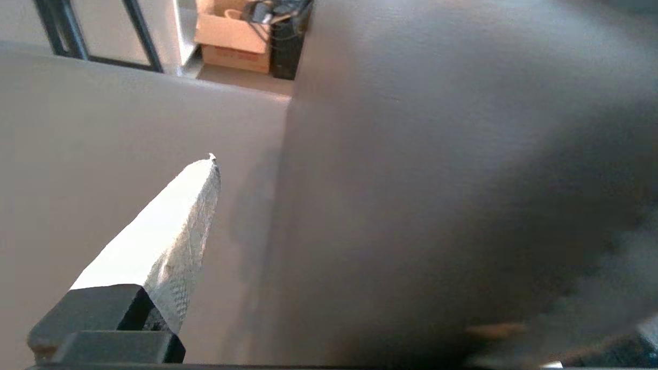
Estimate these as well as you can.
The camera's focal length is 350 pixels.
pixel (x=216, y=65) or pixel (x=11, y=62) farther away	pixel (x=216, y=65)
estimated 3D distance, pixel (x=96, y=128) to pixel (x=241, y=143)	15 centimetres
true distance pixel (x=57, y=202) to pixel (x=216, y=65)	144 centimetres
pixel (x=195, y=26) depth	154 centimetres
pixel (x=241, y=143) or pixel (x=230, y=21) in front	pixel (x=241, y=143)
depth reading for pixel (x=96, y=128)	37 centimetres
pixel (x=57, y=202) depth	30 centimetres
